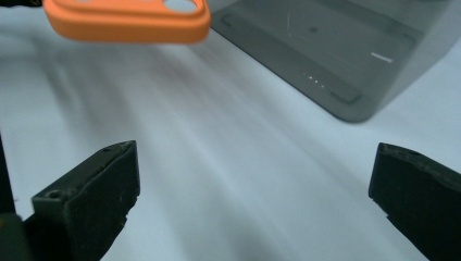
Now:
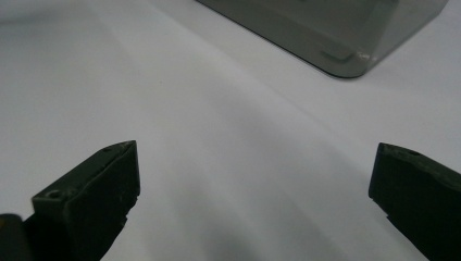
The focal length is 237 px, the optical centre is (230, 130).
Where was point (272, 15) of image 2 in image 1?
[286, 51]
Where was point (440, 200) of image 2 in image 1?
on the gripper
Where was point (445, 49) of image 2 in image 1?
[447, 95]
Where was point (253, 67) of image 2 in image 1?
[268, 106]
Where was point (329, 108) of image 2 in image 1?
[335, 151]
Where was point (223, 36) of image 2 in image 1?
[240, 71]
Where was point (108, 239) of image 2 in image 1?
on the gripper
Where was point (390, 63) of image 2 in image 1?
[394, 107]
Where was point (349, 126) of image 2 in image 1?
[352, 170]
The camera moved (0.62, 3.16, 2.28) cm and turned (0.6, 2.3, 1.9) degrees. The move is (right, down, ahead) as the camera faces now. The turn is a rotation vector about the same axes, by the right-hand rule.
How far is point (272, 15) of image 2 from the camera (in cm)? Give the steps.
Same point in image 1: (286, 51)
Lens distortion: small
Corrected for the turn = (286, 51) rotated by (-0.6, -2.3, -1.9) degrees = (273, 53)
Shift in y = 53 - 15 = 38 px
Pixels from centre = 53 - 130 = -77 px
Depth = (focal length × move down - pixels from centre × move ahead) / shift = (237 × 3.16 - (-77) × 2.28) / 38 = (748.92 - (-175.56)) / 38 = 924.48 / 38 = 24.3 cm
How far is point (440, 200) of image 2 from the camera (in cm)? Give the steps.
Same point in image 1: it moves with the camera, so can't triangulate
Depth by eye ≈ 6.1 cm
